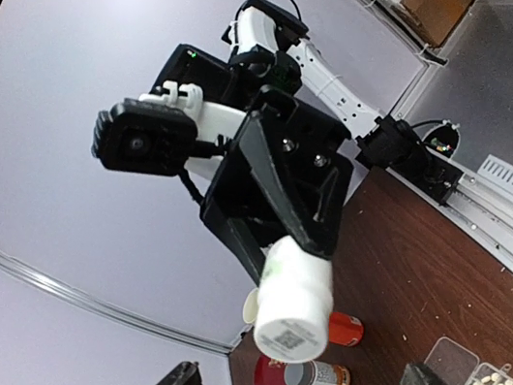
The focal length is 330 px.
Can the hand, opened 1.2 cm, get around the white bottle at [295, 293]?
nope
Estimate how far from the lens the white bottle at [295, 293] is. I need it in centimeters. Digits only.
10.9
